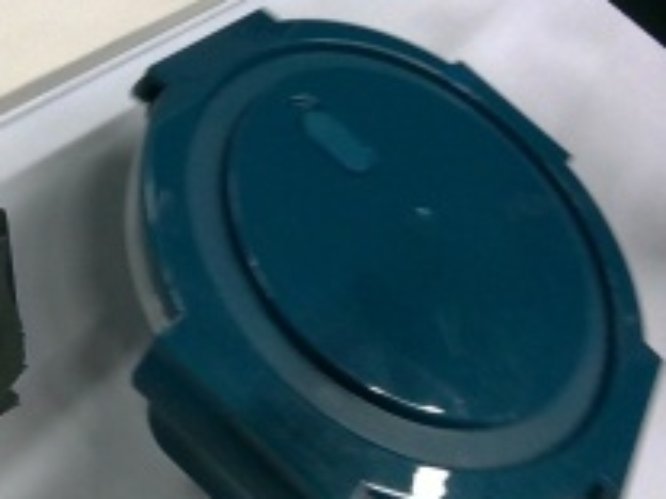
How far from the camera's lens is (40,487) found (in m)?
0.17

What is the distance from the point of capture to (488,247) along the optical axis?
188mm

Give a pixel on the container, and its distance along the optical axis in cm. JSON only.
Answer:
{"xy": [385, 267], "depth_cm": 16.8}

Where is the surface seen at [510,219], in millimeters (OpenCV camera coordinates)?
(49, -9, 199)

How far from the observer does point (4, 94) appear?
0.688 feet

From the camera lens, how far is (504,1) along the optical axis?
41.4cm

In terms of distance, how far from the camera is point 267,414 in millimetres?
136

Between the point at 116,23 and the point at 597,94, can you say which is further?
the point at 597,94

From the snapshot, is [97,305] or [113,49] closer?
[97,305]

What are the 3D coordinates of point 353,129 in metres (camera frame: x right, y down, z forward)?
(0.005, -0.033, 0.189)

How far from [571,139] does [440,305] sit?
0.23 meters

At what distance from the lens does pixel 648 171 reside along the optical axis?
0.38m

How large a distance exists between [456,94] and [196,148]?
0.10 m

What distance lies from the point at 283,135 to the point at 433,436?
0.08 m

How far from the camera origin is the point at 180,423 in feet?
0.46

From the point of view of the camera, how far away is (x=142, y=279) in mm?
147

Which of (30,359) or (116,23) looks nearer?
(30,359)

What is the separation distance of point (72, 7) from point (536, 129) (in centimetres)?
16.7
